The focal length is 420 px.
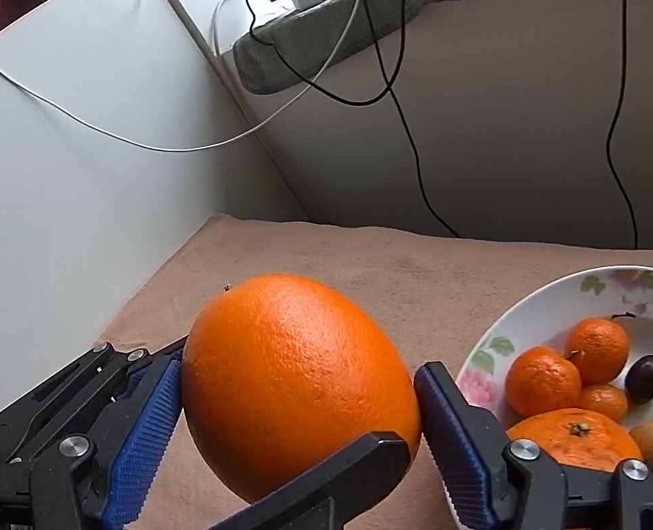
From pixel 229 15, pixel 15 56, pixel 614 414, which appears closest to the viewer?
pixel 614 414

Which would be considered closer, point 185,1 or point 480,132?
point 480,132

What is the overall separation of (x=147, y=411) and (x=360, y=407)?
1.96 inches

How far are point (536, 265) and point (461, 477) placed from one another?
23.1cm

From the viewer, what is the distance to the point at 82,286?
446 millimetres

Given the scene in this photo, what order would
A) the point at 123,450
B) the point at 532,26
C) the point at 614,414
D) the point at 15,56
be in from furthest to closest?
the point at 15,56 > the point at 532,26 > the point at 614,414 > the point at 123,450

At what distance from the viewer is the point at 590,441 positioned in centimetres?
12.2

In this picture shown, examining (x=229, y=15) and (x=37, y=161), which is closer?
(x=37, y=161)

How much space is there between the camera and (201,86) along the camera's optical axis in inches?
21.06

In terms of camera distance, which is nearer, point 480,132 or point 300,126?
point 480,132

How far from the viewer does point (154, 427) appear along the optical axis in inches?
3.50

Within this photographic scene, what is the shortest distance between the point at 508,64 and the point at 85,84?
1.542 ft

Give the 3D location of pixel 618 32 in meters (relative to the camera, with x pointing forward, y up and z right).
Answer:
(0.234, 0.184, 0.242)

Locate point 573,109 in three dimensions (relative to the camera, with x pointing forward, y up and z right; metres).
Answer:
(0.308, 0.138, 0.226)

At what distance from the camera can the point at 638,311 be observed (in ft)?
0.602

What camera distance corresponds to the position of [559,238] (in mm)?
417

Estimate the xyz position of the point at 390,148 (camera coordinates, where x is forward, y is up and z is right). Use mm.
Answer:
(476, 138, 77)

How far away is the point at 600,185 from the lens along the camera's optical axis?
34.0 cm

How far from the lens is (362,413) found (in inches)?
3.55

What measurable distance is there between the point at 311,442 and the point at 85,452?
49 mm

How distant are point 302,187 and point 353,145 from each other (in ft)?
0.515

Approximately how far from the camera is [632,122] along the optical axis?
0.277m

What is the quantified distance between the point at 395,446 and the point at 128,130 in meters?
0.513
